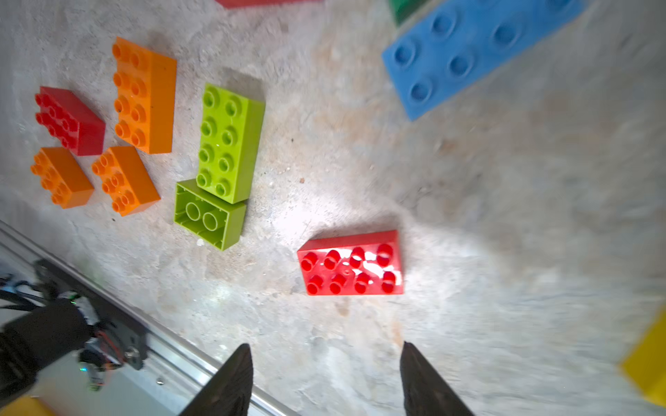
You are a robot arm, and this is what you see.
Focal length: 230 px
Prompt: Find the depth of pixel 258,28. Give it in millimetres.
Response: 148

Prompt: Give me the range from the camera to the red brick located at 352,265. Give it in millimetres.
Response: 149

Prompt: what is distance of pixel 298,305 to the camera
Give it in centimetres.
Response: 19.9

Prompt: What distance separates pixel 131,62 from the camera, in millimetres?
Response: 163

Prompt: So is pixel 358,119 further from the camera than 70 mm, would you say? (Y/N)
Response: Y

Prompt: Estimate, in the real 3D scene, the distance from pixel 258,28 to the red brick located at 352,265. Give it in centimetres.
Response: 15.2

